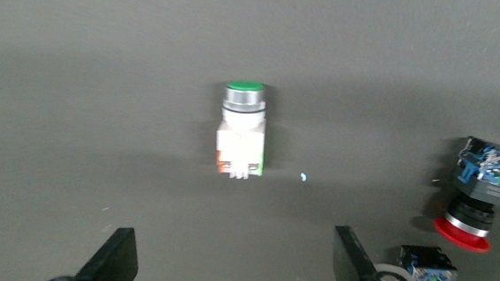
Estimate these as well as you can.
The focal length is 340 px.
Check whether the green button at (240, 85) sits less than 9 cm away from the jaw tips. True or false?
False.
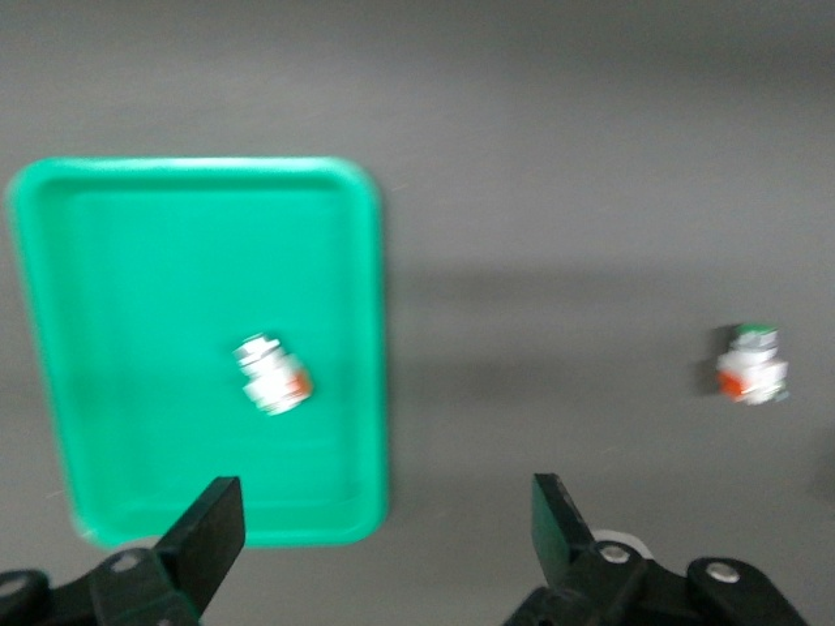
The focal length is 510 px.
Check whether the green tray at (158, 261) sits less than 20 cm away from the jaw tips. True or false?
False.
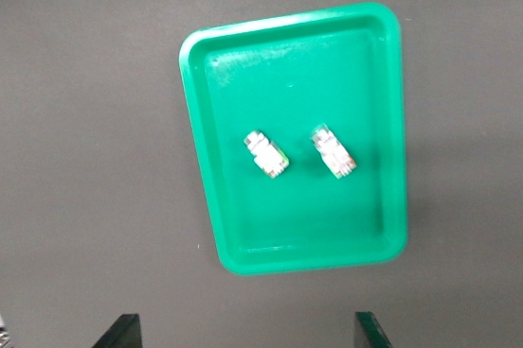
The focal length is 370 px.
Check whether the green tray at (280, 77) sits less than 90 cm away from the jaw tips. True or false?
True.
